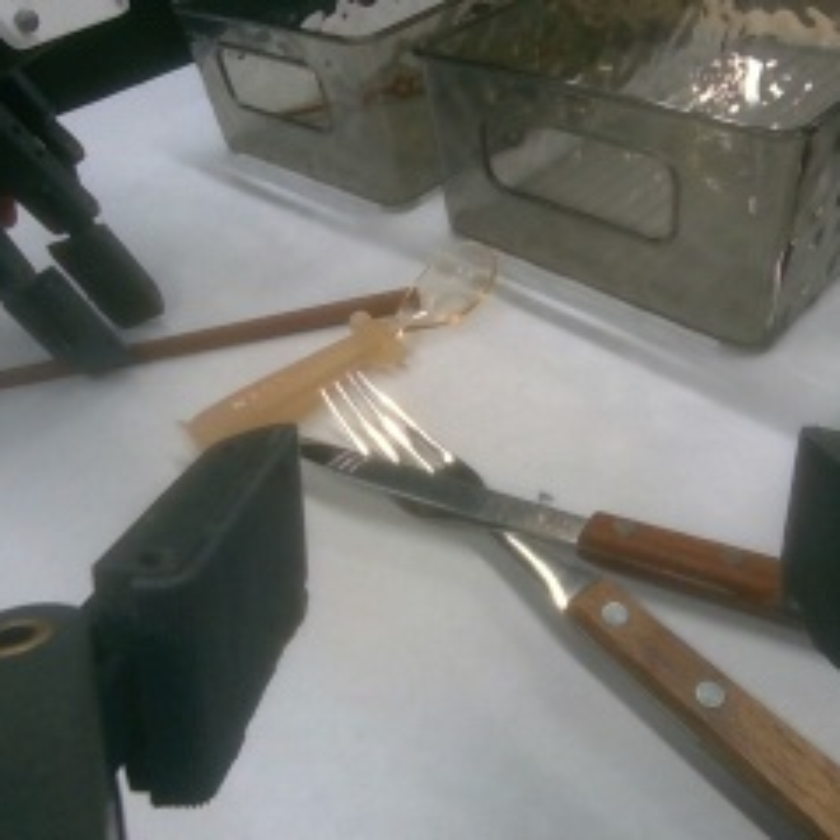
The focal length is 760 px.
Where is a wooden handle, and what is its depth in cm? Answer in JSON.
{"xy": [789, 771], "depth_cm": 14.8}
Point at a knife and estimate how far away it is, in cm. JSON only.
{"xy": [691, 565], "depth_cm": 18.6}
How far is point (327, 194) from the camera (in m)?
0.371
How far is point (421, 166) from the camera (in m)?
0.345
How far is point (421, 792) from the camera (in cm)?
16.5
